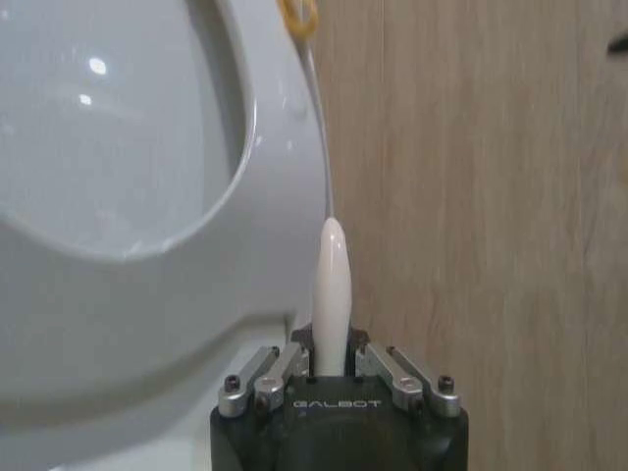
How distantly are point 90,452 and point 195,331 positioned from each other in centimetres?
8.8

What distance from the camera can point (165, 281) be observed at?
0.717 ft

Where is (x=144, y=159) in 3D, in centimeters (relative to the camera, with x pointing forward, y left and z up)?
(27.5, 15.0, 5.1)

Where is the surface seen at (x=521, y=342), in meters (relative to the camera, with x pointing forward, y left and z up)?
(0.436, -0.284, -0.110)

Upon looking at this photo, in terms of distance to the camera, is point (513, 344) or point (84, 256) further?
point (513, 344)

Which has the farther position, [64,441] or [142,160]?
[142,160]

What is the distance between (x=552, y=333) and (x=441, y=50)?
1.295 ft

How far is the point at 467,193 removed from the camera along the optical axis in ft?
1.68

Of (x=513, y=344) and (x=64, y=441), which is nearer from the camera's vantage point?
(x=64, y=441)

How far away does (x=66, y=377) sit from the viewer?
0.645 ft

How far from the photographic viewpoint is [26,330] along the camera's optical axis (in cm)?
17.7

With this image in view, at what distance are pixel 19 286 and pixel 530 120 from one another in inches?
22.62

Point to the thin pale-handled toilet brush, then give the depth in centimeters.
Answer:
[330, 294], 17.3 centimeters

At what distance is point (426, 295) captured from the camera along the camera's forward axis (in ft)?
1.78

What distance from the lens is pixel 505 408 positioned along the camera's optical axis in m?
0.44

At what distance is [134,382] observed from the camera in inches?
8.82

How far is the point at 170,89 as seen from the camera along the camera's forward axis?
0.992 feet

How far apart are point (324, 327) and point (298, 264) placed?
0.13m
